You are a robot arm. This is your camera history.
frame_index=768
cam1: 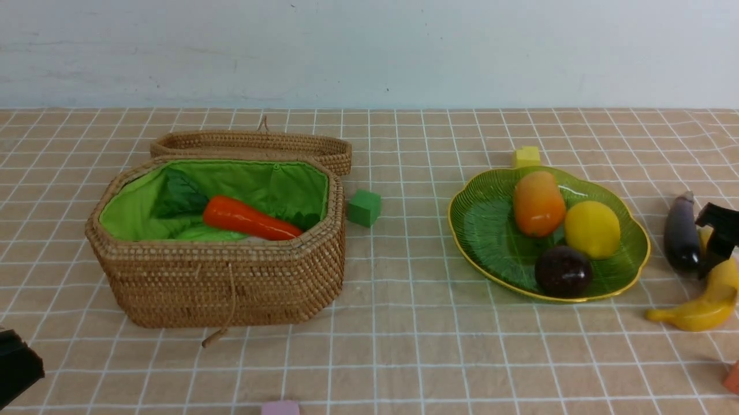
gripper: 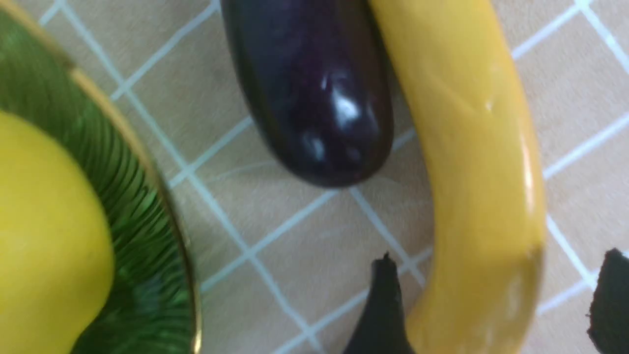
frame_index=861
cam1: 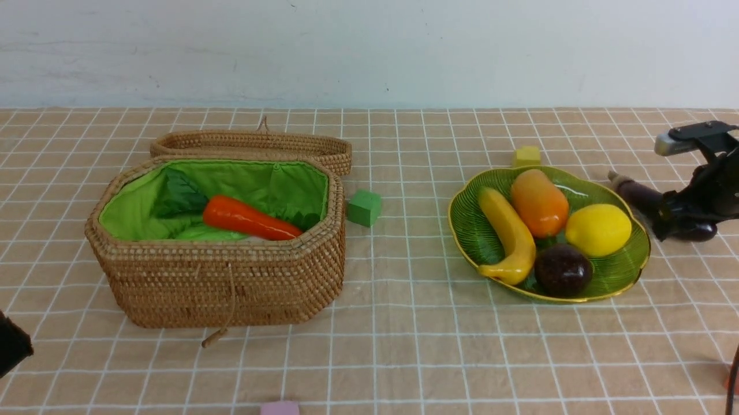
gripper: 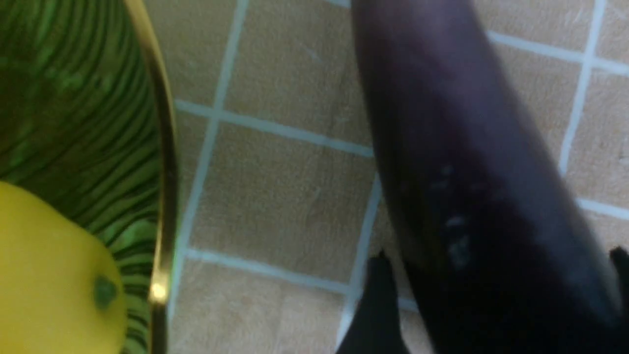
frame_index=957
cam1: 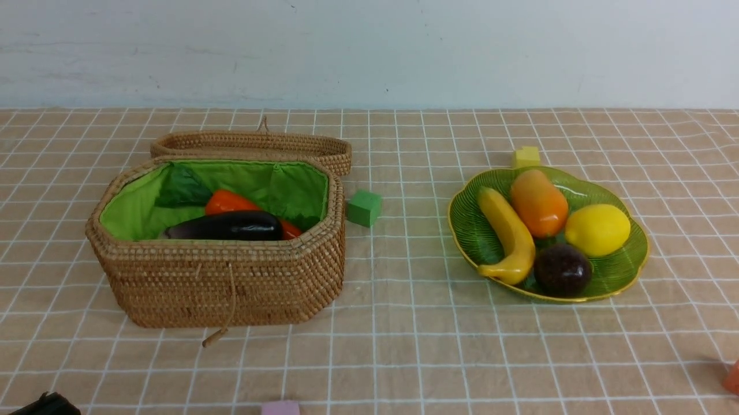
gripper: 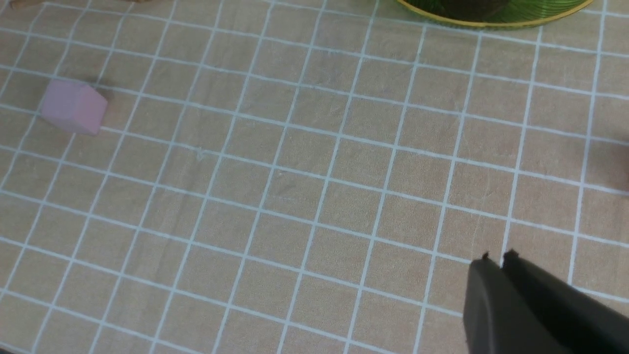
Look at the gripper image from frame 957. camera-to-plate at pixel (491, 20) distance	38 cm.
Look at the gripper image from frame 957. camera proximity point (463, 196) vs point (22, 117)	Point (463, 196).
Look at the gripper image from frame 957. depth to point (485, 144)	36 cm.
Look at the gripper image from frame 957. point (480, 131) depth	37 cm.
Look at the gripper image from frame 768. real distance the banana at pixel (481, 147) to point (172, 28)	12 cm.
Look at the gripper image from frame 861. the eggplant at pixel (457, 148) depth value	11 cm.
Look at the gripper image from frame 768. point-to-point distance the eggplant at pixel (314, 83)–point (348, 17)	2 cm.
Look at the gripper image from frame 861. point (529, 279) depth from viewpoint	11 cm.
